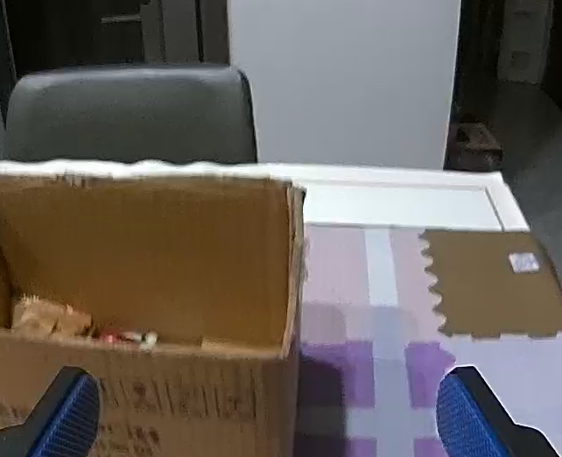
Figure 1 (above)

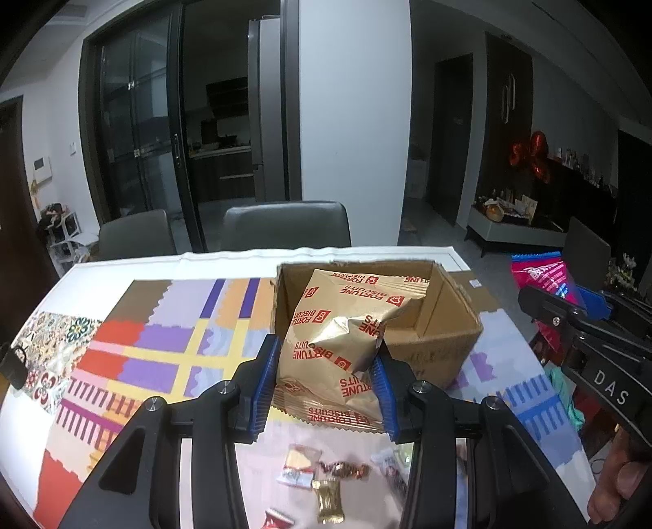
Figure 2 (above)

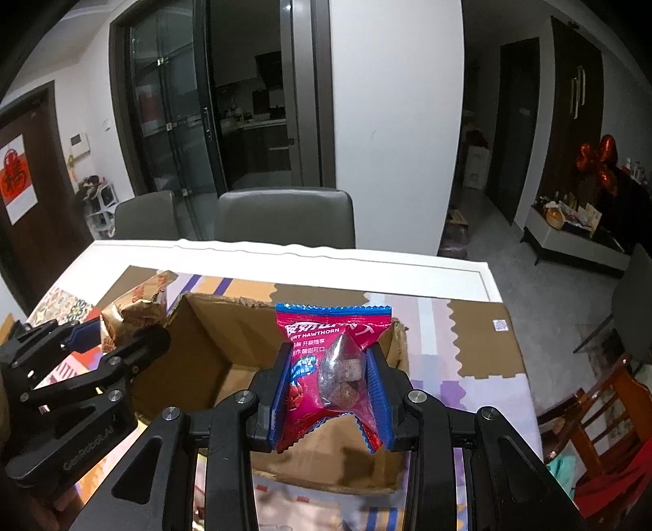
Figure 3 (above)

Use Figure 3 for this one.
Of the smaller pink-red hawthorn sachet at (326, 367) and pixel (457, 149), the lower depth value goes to the smaller pink-red hawthorn sachet at (326, 367).
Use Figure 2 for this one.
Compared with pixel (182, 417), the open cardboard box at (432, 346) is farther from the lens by 173 millimetres.
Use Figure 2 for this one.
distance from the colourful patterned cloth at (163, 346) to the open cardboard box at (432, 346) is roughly 449 millimetres
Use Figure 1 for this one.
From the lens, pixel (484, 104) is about 2865 millimetres away.
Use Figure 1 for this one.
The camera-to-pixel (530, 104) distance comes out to 2920 millimetres.
